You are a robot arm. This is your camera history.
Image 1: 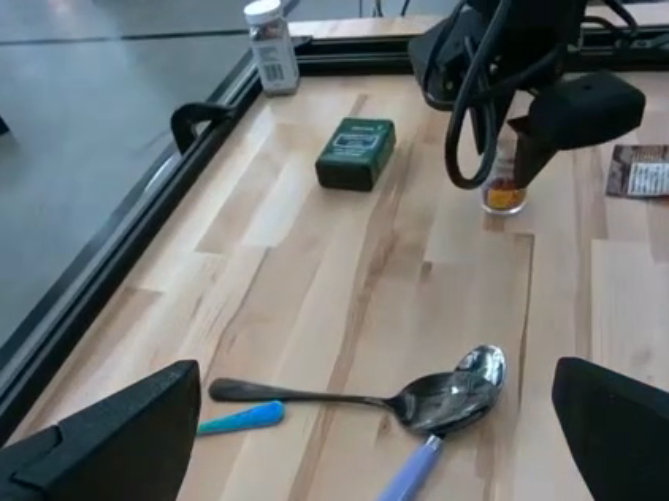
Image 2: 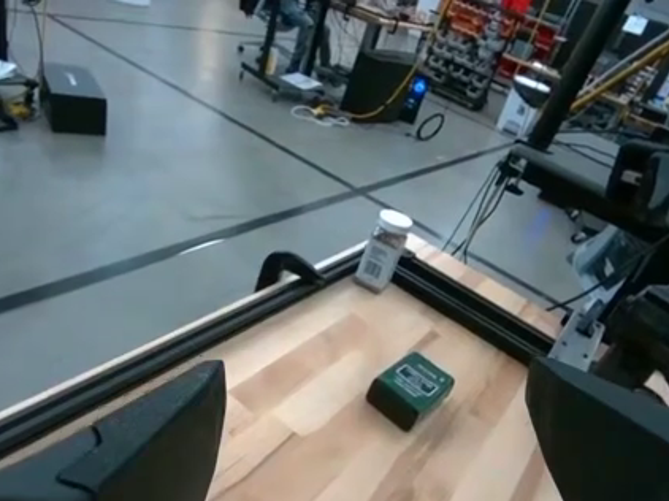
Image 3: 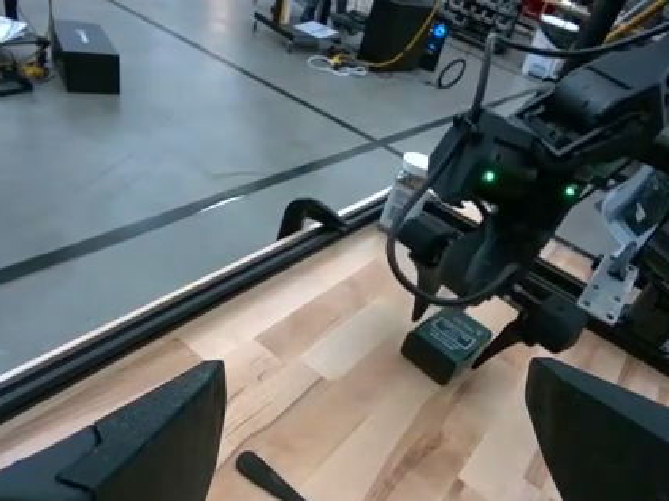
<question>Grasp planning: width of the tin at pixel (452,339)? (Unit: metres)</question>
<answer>0.060 m.</answer>
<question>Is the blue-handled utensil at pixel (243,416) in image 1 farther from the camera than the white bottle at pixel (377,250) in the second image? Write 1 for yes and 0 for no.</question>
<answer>0</answer>
